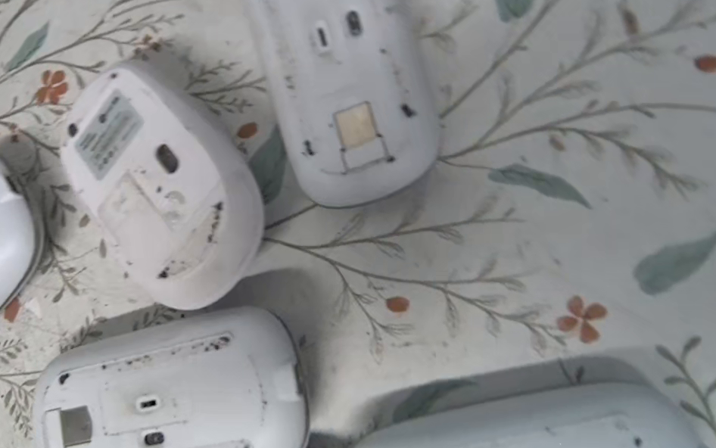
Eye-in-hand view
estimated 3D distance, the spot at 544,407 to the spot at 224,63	16.8 centimeters.
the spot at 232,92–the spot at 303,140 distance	4.9 centimeters.
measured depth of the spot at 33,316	20.6 centimeters.
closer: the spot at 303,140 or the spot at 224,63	The spot at 303,140.
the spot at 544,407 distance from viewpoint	17.0 centimeters.
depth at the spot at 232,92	20.7 centimeters.
